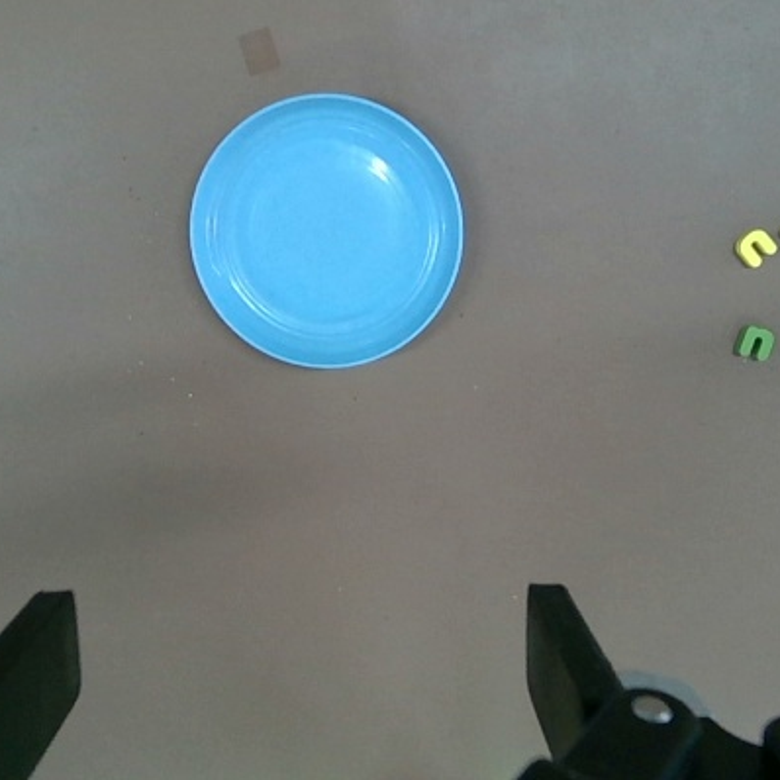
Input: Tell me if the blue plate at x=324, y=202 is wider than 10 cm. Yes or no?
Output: Yes
